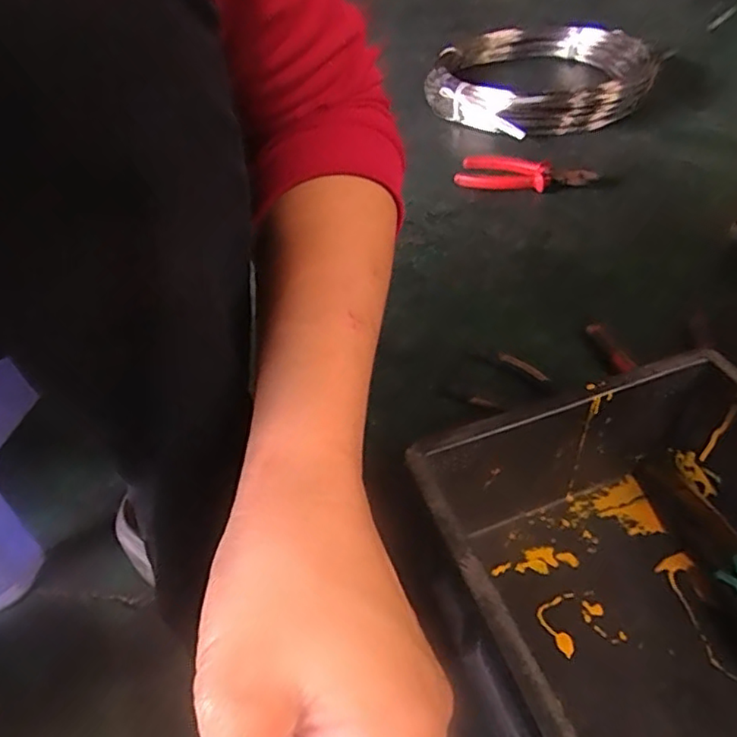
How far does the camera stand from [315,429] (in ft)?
0.600

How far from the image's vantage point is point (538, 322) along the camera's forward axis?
641 mm

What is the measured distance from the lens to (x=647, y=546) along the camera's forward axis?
1.488ft

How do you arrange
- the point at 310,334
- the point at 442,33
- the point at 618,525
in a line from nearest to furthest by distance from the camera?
the point at 310,334 → the point at 618,525 → the point at 442,33

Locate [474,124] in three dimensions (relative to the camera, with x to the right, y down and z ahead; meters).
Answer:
(0.172, -0.398, 0.966)

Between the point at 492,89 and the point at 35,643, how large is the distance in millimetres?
915

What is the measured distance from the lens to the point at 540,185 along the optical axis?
806 millimetres

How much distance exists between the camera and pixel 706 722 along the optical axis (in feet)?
1.228

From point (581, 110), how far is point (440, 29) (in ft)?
1.459

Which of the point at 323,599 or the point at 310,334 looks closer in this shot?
the point at 323,599

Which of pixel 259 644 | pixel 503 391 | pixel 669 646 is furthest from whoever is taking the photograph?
pixel 503 391

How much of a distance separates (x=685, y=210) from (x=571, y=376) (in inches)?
12.78

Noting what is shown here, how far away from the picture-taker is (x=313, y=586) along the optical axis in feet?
0.504

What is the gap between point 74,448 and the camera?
1.837 ft

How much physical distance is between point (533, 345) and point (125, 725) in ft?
1.536

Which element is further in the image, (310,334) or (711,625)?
(711,625)

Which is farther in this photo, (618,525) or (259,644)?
(618,525)

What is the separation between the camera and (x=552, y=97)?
2.993ft

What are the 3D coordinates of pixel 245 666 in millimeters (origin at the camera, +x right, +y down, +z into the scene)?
(-29, 71, 148)

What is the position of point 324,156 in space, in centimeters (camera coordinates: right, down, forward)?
(-1.8, -8.8, 24.9)

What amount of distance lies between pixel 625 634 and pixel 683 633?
40 millimetres

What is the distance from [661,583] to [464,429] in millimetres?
194

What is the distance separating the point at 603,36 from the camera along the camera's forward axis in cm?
105.8
